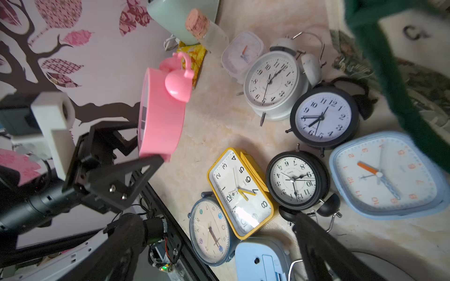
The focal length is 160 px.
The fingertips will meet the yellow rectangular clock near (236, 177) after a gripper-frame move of 33 mm right, 130 mm down and 193 mm forward.
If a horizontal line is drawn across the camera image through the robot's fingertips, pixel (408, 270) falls below it.
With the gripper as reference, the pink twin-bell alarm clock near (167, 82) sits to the left.
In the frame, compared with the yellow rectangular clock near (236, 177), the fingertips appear lower.
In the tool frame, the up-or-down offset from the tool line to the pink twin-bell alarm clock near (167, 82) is 59 mm up.
